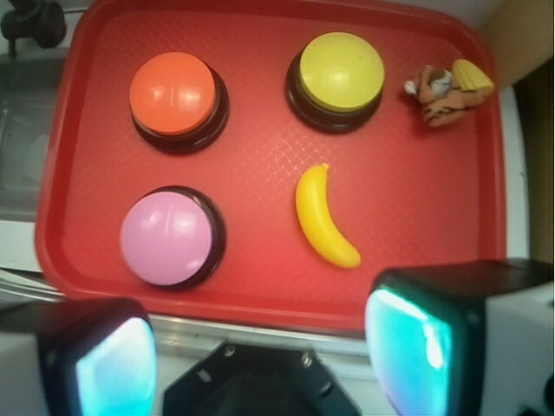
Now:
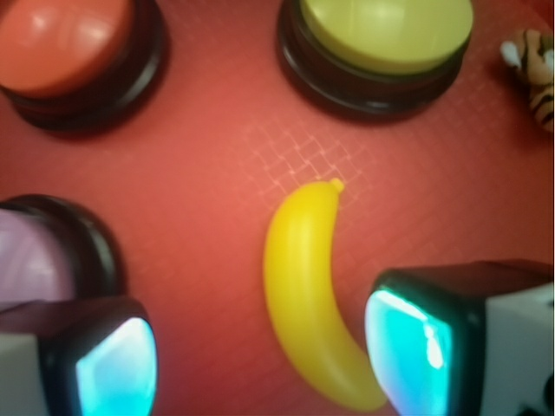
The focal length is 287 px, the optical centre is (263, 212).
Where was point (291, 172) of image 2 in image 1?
[302, 162]
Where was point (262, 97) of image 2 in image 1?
[282, 124]
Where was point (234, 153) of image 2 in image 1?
[272, 155]
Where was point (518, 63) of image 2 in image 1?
[414, 92]
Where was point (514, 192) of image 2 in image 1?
[415, 161]
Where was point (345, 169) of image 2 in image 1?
[328, 158]
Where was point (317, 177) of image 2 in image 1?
[315, 163]
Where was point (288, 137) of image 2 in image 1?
[298, 144]
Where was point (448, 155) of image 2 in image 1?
[378, 146]
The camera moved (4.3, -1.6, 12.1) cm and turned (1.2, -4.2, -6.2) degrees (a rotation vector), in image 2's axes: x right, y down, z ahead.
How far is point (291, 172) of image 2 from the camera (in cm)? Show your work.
In image 1: (302, 162)
Lens distortion: small
Corrected for the turn = (302, 162) rotated by (-1.2, 4.2, 6.2) degrees = (328, 173)
Parallax in x = 328 − 291 = 37 px
Pixels from centre = 328 − 263 = 65 px
Depth = (focal length × move right − pixels from centre × move ahead) / parallax = (287 × 4.3 − 65 × 12.1) / 37 = (1234.1 − 786.5) / 37 = 447.6 / 37 = 12.1 cm
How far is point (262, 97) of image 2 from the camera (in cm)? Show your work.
In image 1: (282, 124)
Lens distortion: small
Corrected for the turn = (282, 124) rotated by (-1.2, 4.2, 6.2) degrees = (312, 133)
Parallax in x = 312 − 262 = 50 px
Pixels from centre = 312 − 263 = 49 px
Depth = (focal length × move right − pixels from centre × move ahead) / parallax = (287 × 4.3 − 49 × 12.1) / 50 = (1234.1 − 592.9) / 50 = 641.2 / 50 = 12.8 cm
